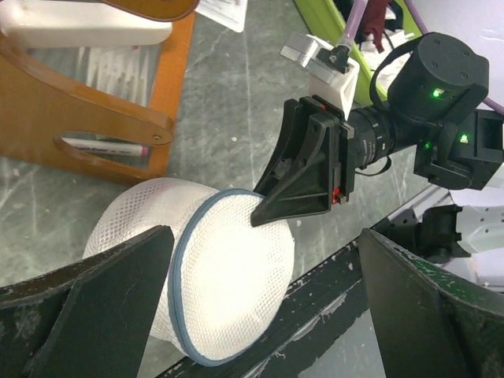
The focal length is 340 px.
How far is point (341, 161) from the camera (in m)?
0.318
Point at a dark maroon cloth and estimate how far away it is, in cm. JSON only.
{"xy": [373, 19], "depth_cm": 62.1}
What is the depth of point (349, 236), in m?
0.590
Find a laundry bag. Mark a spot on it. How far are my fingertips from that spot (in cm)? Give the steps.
Where the fingertips would meet: at (264, 231), depth ≈ 14.9 cm
Laundry bag: at (231, 260), depth ≈ 31.3 cm
Ahead = object depth − fingertip depth = 31.3 − 14.9 = 16.4 cm
Right of the fingertips ≈ -3.7 cm
Down from the fingertips ≈ 4.6 cm
Distance = √(ahead² + right² + down²) = √(16.4² + (-3.7)² + 4.6²) = 17.4 cm
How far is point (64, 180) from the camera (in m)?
0.345
